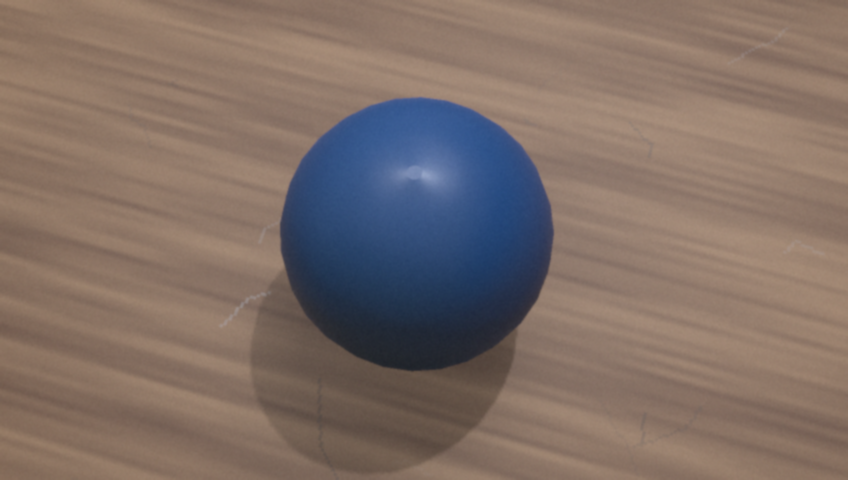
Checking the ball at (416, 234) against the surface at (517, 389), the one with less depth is the ball at (416, 234).
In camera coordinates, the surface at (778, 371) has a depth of 0.27 meters.
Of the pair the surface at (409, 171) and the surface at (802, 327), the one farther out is the surface at (802, 327).
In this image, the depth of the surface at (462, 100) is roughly 0.30 meters.
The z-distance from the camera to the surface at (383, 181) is 0.23 meters.
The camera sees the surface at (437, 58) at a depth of 0.30 meters.
